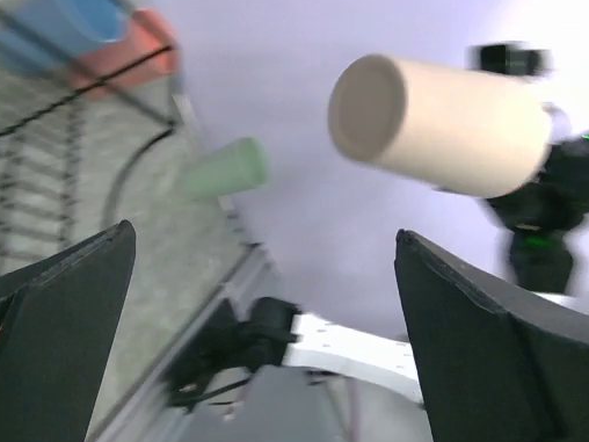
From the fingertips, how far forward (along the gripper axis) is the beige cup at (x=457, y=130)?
0.110 m
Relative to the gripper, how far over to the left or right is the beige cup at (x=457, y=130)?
right by 0.106 m
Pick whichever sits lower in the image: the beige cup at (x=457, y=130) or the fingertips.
the fingertips
